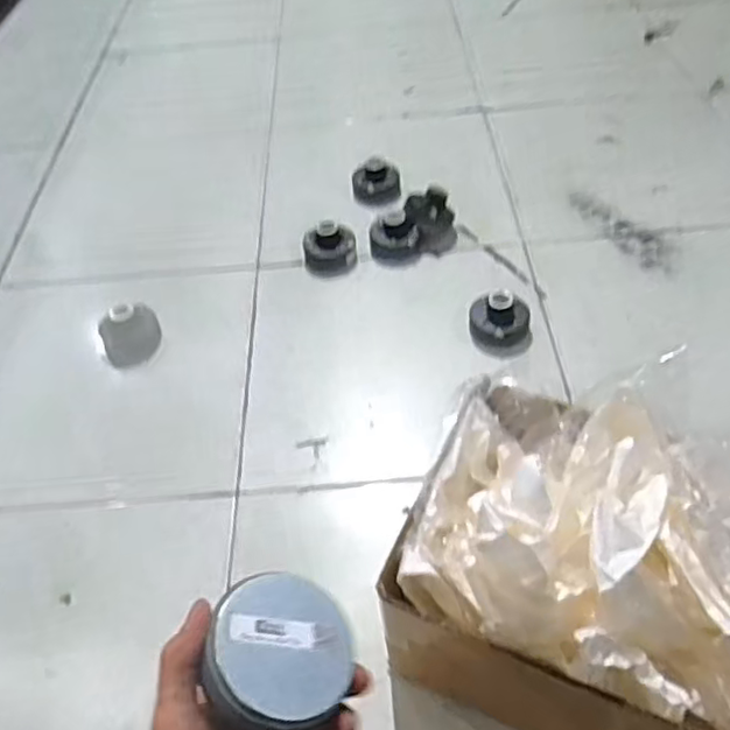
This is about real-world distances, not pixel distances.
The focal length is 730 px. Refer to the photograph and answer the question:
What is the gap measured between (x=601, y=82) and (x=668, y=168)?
11.13 inches

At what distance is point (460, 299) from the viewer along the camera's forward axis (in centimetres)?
99.1

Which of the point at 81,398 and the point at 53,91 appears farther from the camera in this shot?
the point at 53,91

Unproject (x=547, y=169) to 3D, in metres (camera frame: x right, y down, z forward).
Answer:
(0.293, -0.314, 1.175)

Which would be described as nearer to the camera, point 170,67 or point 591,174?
point 591,174

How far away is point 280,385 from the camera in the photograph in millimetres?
920

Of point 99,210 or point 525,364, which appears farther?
point 99,210

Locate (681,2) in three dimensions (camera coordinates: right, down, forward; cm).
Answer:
(64.5, -73.8, 149.1)

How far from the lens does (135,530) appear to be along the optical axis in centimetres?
80.3

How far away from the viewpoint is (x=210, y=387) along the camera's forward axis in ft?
3.07

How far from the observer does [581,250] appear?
103.9cm

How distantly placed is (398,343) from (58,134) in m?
0.83

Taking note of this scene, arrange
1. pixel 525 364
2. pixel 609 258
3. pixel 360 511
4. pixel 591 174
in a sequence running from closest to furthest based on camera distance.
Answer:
pixel 360 511
pixel 525 364
pixel 609 258
pixel 591 174

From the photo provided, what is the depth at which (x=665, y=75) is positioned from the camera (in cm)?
131.0

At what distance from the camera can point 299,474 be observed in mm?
834

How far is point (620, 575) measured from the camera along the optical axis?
49.1 cm

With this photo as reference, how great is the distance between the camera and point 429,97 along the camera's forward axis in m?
1.34

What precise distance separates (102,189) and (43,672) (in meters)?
0.82

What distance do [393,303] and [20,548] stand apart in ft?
1.76

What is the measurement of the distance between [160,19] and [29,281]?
0.87 meters

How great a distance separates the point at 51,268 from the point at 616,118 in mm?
960

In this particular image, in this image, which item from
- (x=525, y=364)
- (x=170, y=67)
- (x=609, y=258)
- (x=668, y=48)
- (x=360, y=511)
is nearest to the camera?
(x=360, y=511)

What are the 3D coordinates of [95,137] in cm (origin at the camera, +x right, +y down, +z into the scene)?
(-49.6, -41.9, 134.3)
